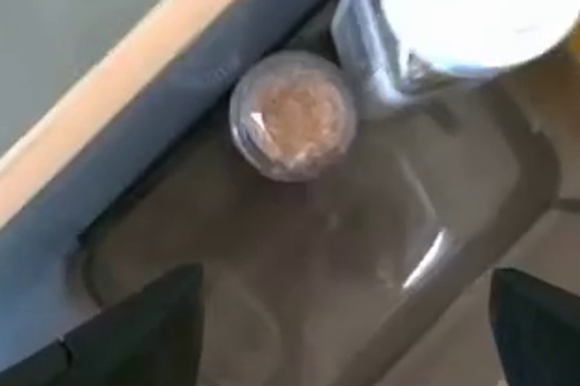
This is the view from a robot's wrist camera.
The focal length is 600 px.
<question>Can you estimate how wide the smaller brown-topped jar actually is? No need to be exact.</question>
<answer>4 cm.</answer>
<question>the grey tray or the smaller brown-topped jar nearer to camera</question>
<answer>The smaller brown-topped jar.</answer>
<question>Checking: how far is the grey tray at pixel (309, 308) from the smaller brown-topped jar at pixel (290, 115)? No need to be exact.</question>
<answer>10 cm.</answer>
